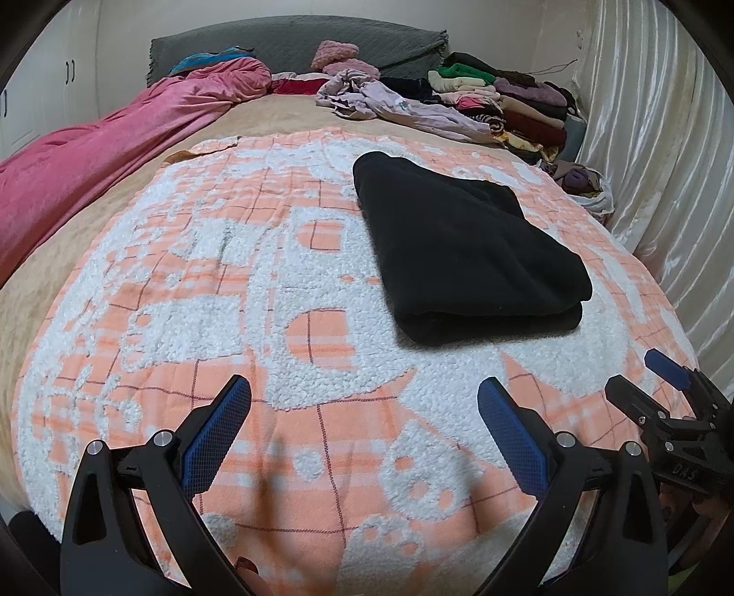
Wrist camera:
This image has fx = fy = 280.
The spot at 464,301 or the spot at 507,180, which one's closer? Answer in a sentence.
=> The spot at 464,301 is closest.
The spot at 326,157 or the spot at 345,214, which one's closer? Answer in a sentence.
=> The spot at 345,214 is closest.
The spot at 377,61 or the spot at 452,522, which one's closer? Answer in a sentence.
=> The spot at 452,522 is closest.
